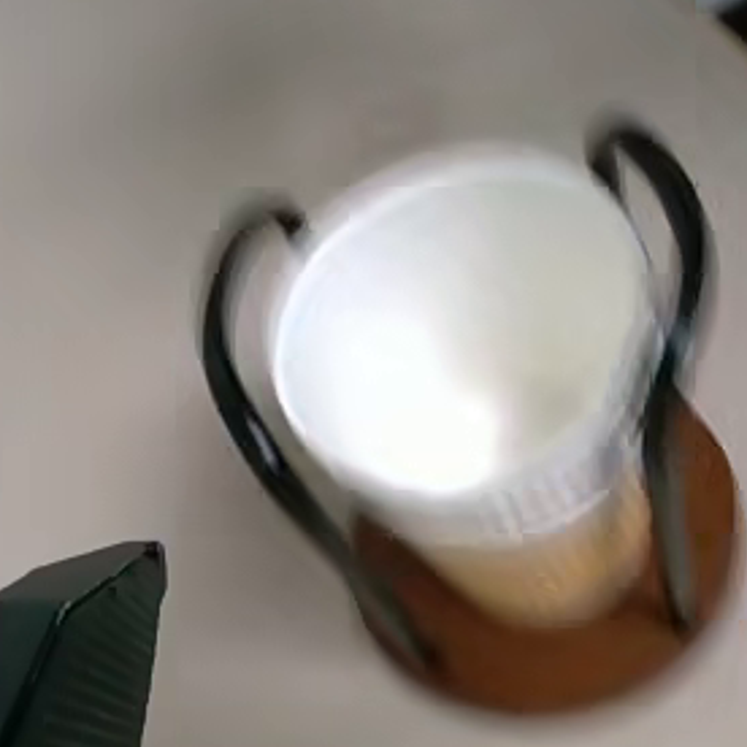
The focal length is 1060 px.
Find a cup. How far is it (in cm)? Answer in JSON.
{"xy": [477, 342], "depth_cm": 23.9}
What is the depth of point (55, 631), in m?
0.075
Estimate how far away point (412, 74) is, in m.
0.354
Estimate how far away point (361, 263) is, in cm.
22.3
